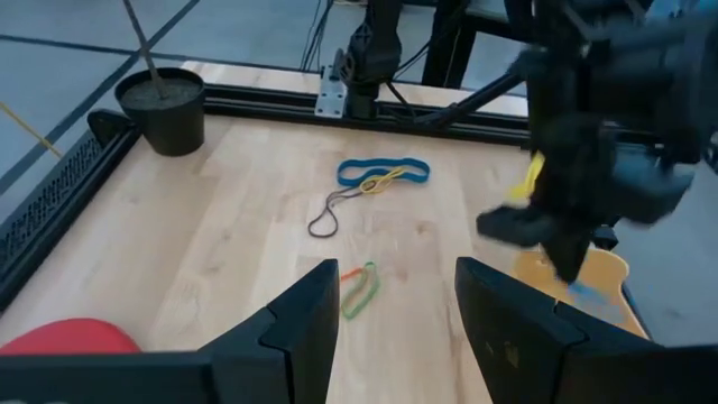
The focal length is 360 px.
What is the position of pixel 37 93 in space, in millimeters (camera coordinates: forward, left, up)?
(1999, 1803, 623)

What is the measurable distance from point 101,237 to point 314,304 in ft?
1.650

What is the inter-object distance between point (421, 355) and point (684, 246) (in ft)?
6.227

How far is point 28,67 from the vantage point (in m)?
2.163

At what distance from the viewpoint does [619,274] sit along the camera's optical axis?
409mm

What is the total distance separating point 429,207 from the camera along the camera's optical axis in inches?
21.66

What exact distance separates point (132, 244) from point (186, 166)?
0.495 ft

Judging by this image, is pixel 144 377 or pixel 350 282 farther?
pixel 350 282

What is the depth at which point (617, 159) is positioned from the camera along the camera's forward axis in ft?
0.936

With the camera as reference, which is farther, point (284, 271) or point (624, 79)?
point (284, 271)

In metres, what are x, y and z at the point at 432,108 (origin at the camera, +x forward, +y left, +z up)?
(0.696, -0.135, 0.187)

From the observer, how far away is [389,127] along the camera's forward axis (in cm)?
66.1

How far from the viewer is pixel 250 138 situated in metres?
0.619

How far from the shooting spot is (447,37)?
1039mm

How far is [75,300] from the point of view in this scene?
40.2 centimetres

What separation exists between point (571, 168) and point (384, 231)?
0.869 feet

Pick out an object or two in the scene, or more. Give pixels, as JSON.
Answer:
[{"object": "blue-and-yellow band", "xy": [384, 173]}]

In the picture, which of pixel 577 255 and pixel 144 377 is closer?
pixel 144 377
